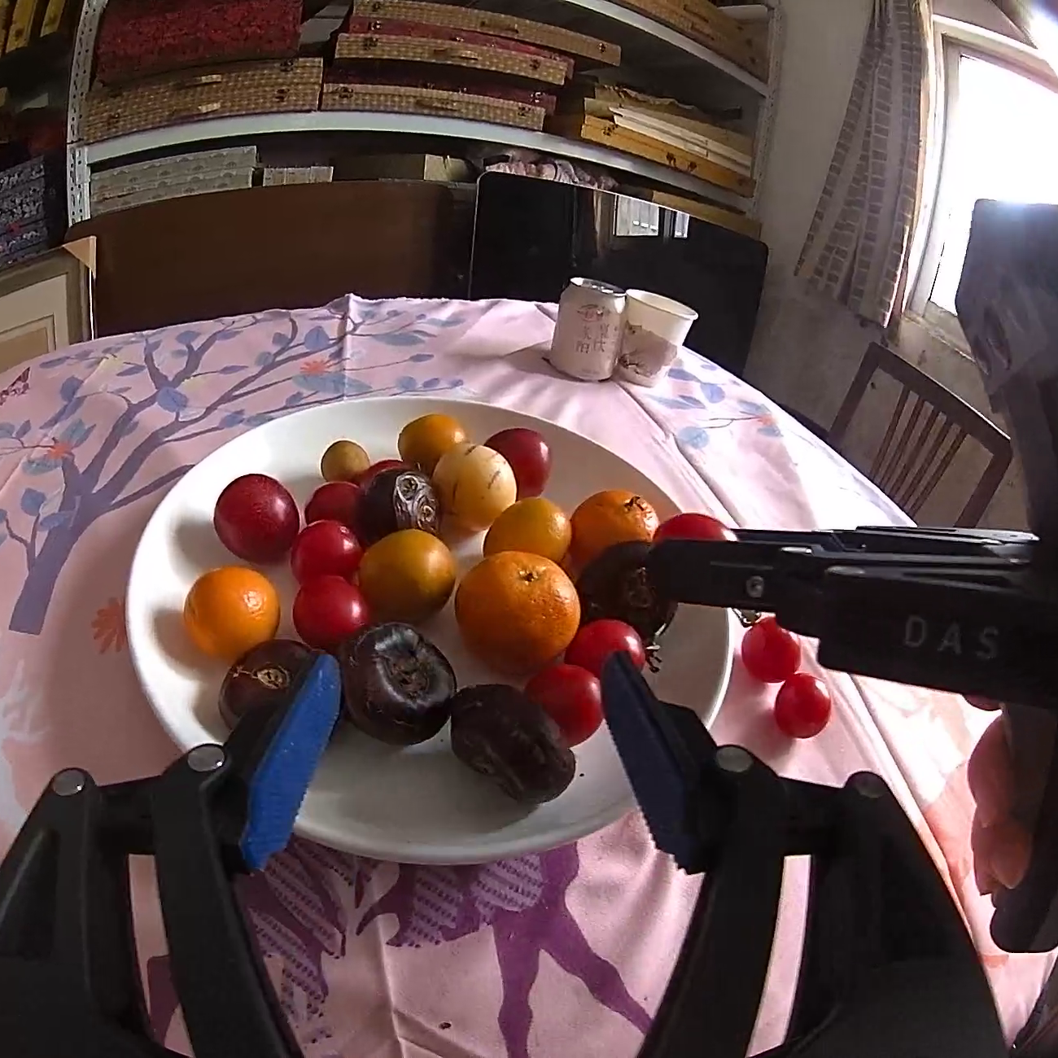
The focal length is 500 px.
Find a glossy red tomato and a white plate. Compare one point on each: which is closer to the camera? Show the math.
Glossy red tomato: pixel (329, 611), depth ≈ 17.4 cm
White plate: pixel (405, 806), depth ≈ 14.0 cm
Compare the depths: 14.0 < 17.4
Closer to the camera: white plate
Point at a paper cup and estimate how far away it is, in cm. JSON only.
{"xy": [654, 328], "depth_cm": 42.0}
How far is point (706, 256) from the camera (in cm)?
114.6
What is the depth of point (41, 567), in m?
0.198
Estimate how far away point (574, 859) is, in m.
0.144
